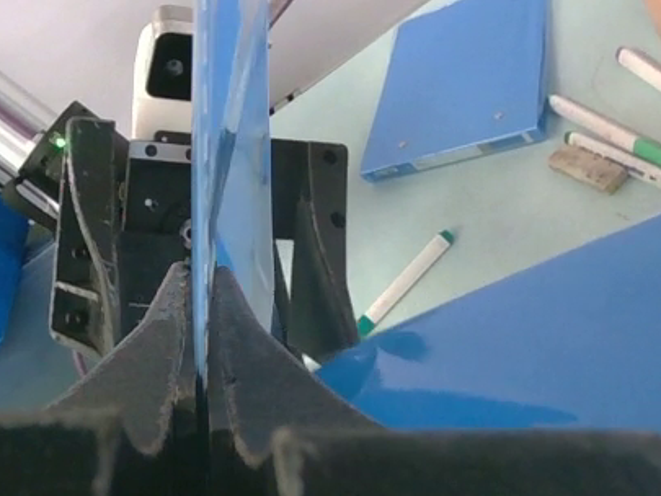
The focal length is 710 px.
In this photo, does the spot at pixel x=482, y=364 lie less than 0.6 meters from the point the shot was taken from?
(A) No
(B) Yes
B
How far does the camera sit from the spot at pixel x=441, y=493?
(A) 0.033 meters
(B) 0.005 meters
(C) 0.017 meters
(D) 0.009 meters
A
